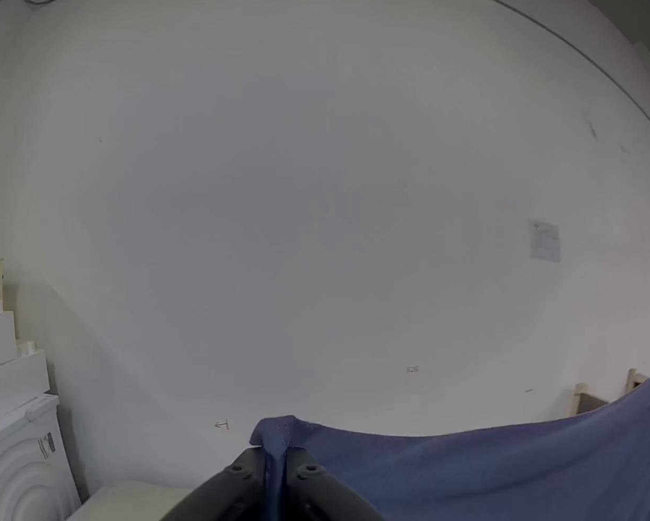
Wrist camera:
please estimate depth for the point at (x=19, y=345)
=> 57.7 cm.
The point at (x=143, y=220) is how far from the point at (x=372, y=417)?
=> 103.2 cm.
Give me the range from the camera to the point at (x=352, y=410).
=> 91.1 cm.
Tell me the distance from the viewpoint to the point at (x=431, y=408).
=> 95.7 cm.
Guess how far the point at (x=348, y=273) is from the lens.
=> 96.1 cm.
